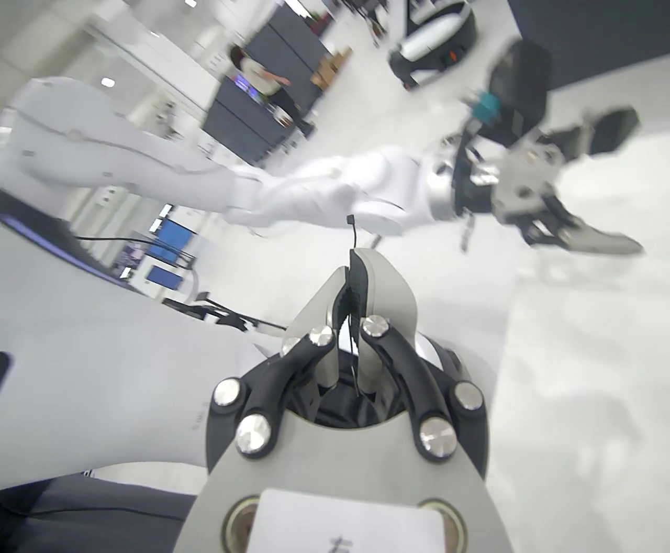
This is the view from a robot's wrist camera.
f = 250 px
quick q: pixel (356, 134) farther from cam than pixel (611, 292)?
yep
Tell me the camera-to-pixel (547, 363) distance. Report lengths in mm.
266
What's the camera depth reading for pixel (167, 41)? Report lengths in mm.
3932
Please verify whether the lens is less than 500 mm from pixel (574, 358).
yep
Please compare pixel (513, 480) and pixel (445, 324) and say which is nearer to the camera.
pixel (513, 480)
